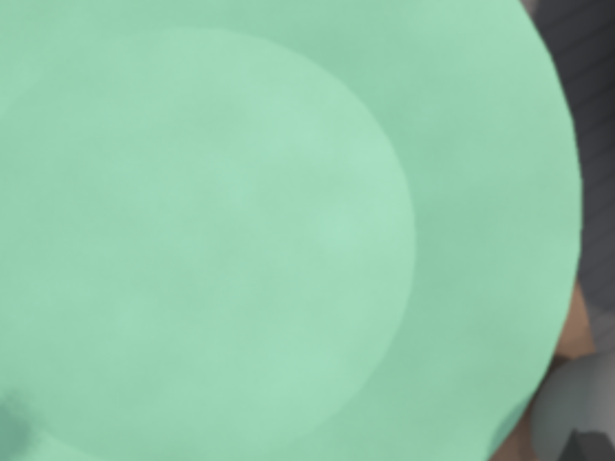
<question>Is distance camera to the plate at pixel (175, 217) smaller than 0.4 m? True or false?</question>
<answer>true</answer>
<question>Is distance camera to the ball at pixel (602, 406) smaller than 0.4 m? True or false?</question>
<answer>true</answer>
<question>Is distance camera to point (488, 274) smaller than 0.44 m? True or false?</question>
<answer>true</answer>
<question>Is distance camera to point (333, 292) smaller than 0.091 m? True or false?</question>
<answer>false</answer>
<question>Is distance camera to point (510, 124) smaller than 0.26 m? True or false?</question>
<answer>true</answer>
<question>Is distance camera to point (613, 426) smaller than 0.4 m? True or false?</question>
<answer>true</answer>
